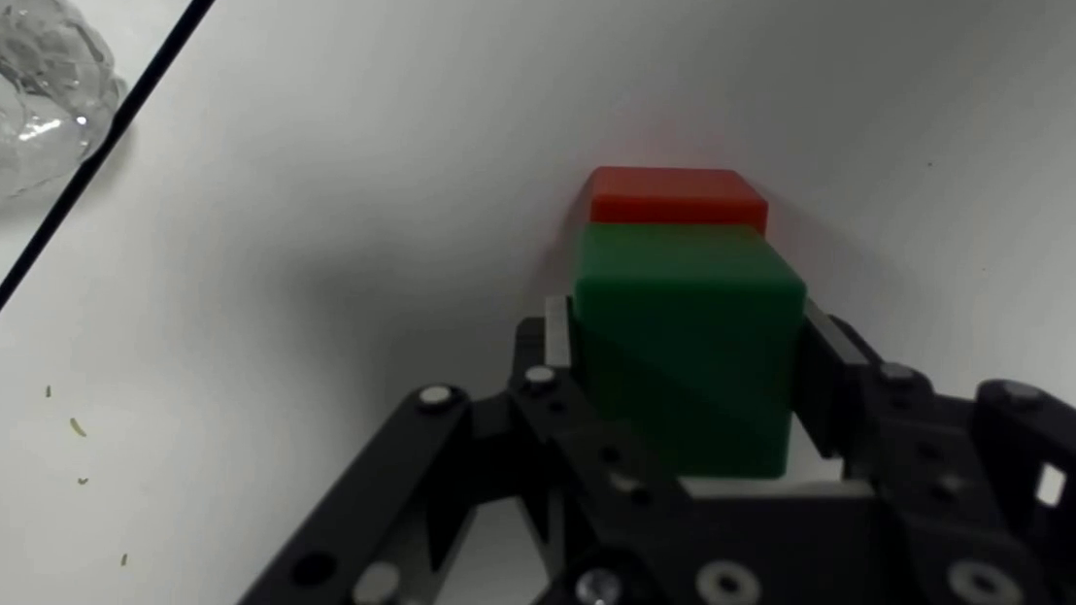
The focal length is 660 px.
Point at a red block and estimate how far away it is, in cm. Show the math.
Location: (642, 195)
Endpoints: (590, 190), (766, 204)
Size in the image = sqrt((766 - 590)**2 + (204 - 190)**2) = 177 px
Actual size ~ 5.1 cm
Depth = focal length * actual size / size in the image = 660 * 5.1 / 177 = 19.0 cm
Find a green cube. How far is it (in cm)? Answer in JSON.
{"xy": [689, 292], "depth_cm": 14.5}
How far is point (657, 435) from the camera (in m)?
0.155
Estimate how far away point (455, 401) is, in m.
0.116
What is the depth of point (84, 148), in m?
0.217
